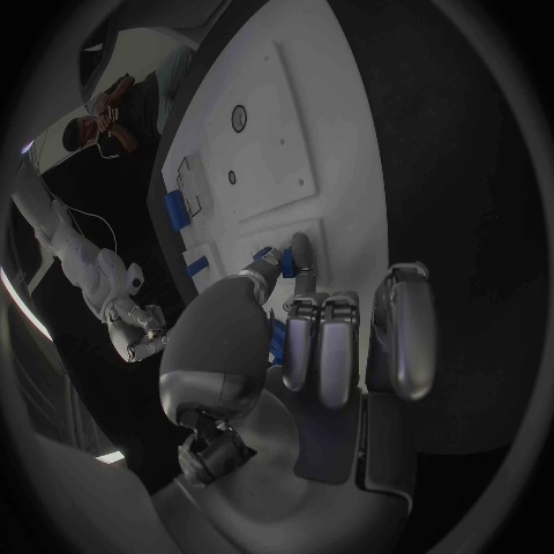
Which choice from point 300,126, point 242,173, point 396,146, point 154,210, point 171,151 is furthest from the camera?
point 154,210

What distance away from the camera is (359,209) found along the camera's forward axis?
0.333ft

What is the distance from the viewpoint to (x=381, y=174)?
0.083m

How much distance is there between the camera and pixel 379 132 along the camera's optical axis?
2.97 inches

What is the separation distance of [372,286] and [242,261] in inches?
5.81

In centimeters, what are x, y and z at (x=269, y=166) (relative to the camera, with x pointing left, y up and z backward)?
(0.9, 7.5, -12.0)

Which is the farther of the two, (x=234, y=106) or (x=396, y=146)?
(x=234, y=106)

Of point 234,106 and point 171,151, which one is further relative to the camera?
point 171,151

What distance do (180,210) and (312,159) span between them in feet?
0.782

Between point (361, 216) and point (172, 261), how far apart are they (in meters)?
0.551

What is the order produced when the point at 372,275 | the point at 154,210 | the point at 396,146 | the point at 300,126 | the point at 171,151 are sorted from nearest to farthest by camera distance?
the point at 396,146 < the point at 300,126 < the point at 372,275 < the point at 171,151 < the point at 154,210

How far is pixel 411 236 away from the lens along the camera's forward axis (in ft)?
0.292

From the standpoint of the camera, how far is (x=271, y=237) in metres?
0.150

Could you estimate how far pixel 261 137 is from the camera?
0.366ft

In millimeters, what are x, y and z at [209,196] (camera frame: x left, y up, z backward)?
(96, 89, -190)

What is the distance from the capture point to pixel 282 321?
0.214m

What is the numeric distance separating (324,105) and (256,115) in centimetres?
5.7

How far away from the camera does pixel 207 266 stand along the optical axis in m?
0.246

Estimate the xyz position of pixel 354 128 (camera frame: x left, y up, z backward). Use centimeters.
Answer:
(-5.0, 8.0, -7.9)

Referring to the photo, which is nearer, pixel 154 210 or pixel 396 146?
pixel 396 146

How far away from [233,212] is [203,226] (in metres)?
0.097

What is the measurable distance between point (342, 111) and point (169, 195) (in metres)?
0.272

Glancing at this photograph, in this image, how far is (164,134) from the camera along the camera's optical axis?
0.221 meters
